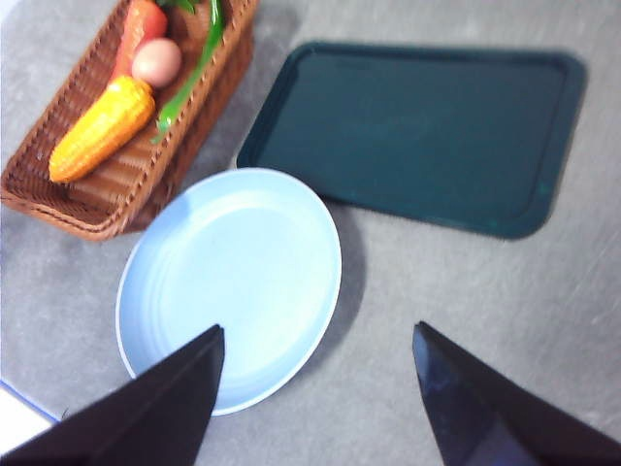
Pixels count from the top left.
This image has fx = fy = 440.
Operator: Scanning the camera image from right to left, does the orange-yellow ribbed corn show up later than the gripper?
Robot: yes
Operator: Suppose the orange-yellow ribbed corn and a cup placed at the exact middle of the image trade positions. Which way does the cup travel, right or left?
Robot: left
